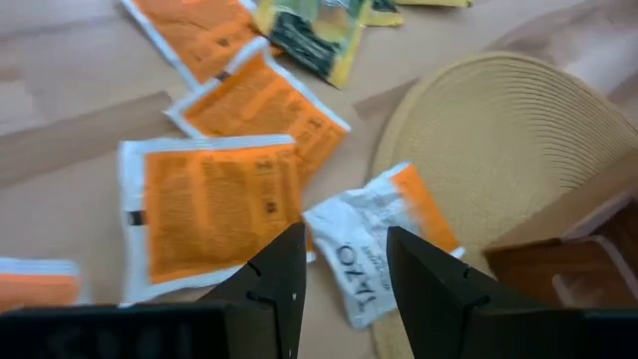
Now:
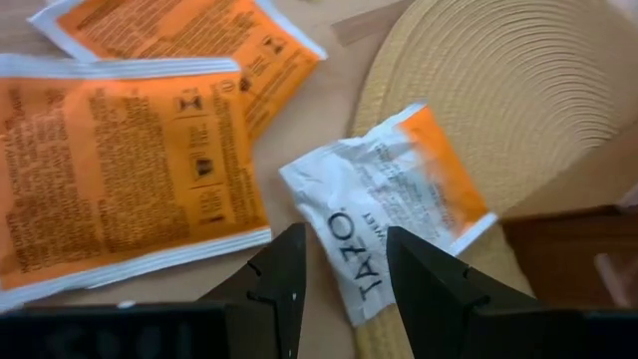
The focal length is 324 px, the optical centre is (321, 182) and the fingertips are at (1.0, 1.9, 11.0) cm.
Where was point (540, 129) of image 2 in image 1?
[517, 179]
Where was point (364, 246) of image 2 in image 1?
[363, 271]
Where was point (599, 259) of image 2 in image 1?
[555, 279]
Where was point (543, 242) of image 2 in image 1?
[516, 267]
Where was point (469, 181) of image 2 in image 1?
[444, 222]
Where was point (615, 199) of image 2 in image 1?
[561, 233]
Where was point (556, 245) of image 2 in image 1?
[525, 269]
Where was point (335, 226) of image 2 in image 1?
[342, 255]
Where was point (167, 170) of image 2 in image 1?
[248, 209]
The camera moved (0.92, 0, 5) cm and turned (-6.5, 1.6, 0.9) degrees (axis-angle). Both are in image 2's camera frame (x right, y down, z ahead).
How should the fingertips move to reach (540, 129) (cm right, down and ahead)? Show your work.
In image 1: (517, 179)
Lens distortion: small
Corrected for the turn = (517, 179) rotated by (6.5, -1.6, -0.9) degrees = (506, 139)
Parallax in x = 506 - 540 = -34 px
Pixels from centre = 506 - 321 = 185 px
Depth = (focal length * move right - pixels from centre * move ahead) / parallax = (324 * 0.92 - 185 * 5) / (-34) = (298.08 - 925) / (-34) = -626.92 / (-34) = 18.4 cm
Right of the camera: about 12.6 cm
Down from the camera: about -3.1 cm
Offset = (right, down, depth) - fingertips = (12.6, -3.1, 18.4) - (1.0, 1.9, 11.0) = (11.6, -5.0, 7.4) cm
Between the fingers? no
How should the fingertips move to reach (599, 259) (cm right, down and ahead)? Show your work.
In image 1: (555, 279)
Lens distortion: small
Corrected for the turn = (555, 279) rotated by (6.5, -1.6, -0.9) degrees = (537, 235)
Parallax in x = 537 - 599 = -62 px
Pixels from centre = 537 - 321 = 216 px
Depth = (focal length * move right - pixels from centre * move ahead) / parallax = (324 * 0.92 - 216 * 5) / (-62) = (298.08 - 1080) / (-62) = -781.92 / (-62) = 12.6 cm
Right of the camera: about 11.0 cm
Down from the camera: about 3.0 cm
Offset = (right, down, depth) - fingertips = (11.0, 3.0, 12.6) - (1.0, 1.9, 11.0) = (10.0, 1.1, 1.6) cm
Between the fingers? no
